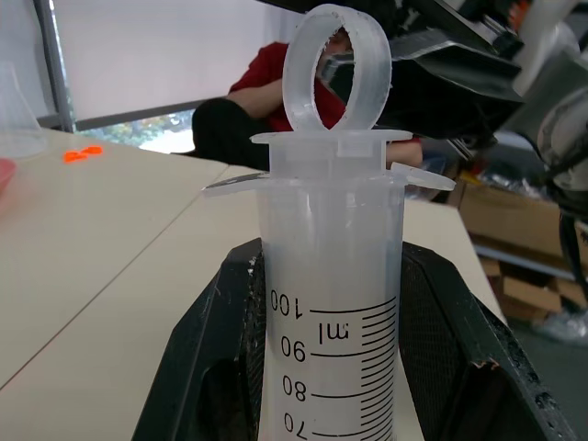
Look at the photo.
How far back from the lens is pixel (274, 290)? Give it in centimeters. About 8.7 centimeters from the camera.
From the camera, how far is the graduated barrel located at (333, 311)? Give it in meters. Somewhere near 0.079 meters.
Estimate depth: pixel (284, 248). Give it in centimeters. Roughly 8.2 centimeters from the viewpoint.
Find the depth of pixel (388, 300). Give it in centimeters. Estimated at 8.3 centimeters.
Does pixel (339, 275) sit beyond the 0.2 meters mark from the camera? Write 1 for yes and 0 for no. 0
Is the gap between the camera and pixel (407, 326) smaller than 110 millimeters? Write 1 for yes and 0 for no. 1
